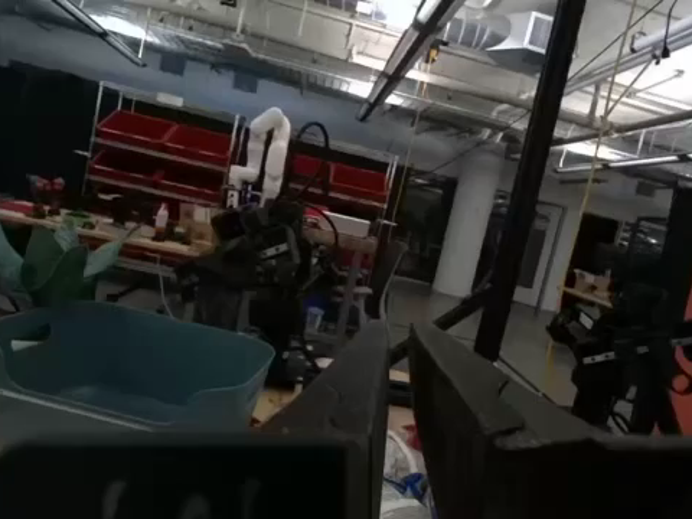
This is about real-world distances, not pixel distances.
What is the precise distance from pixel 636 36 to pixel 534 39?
71.5 cm

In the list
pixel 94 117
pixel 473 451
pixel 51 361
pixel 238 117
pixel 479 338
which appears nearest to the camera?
pixel 473 451

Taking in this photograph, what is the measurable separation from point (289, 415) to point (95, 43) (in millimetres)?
5305

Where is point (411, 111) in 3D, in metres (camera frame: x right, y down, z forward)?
(0.658, -1.477, 4.659)

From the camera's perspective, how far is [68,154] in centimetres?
371.7

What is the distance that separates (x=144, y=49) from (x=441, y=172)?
308.8 centimetres

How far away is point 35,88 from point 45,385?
4.070 m

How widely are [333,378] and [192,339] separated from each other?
57.8 cm

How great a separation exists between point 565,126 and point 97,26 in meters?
4.449

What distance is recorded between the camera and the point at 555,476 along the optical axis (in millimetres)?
44

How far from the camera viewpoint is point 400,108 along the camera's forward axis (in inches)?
182.89

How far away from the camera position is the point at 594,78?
3.735m

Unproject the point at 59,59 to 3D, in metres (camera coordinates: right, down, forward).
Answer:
(-2.594, -1.812, 4.317)

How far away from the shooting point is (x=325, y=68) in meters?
4.519

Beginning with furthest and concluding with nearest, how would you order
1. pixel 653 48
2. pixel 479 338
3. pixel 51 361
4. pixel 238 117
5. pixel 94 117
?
pixel 238 117
pixel 94 117
pixel 653 48
pixel 479 338
pixel 51 361

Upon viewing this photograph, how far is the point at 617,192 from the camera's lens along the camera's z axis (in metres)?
4.362

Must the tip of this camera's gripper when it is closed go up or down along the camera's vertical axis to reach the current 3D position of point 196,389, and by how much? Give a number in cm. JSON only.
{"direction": "down", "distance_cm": 14.9}

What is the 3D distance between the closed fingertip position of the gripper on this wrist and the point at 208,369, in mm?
548

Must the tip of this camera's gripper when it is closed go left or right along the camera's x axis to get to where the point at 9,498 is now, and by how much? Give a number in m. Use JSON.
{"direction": "left", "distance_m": 0.039}

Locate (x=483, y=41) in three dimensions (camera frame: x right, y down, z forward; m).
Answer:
(1.011, -1.602, 3.386)

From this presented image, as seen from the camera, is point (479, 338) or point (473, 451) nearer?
point (473, 451)

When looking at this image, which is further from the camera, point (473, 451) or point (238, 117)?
point (238, 117)

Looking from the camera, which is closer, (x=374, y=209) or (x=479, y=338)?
(x=479, y=338)

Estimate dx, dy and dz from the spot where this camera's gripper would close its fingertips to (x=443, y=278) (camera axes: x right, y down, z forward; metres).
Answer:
(0.941, 0.171, 4.440)

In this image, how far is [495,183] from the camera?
4.613 metres

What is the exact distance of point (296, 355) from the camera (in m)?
0.780

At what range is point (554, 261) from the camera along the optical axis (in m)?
4.256
